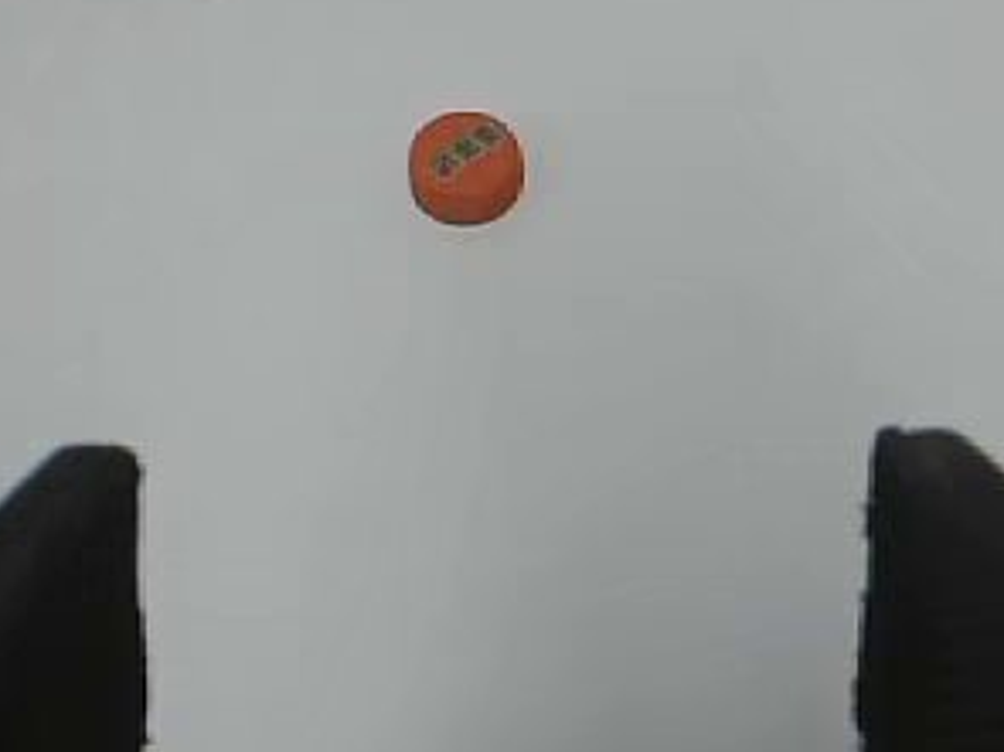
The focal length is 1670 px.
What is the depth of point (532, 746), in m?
0.333
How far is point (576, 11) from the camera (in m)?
0.450
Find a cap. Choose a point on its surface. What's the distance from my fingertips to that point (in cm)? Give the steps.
Where the fingertips would meet: at (509, 565), depth ≈ 12.1 cm
Cap: at (467, 168), depth ≈ 40.7 cm
Forward = object depth − fingertip depth = 40.7 − 12.1 = 28.6 cm
Right of the fingertips ≈ -1.3 cm
Down from the fingertips ≈ -3.7 cm
Total distance = √(forward² + right² + down²) = √(28.6² + (-1.3)² + (-3.7)²) = 28.9 cm
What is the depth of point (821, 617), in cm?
34.8
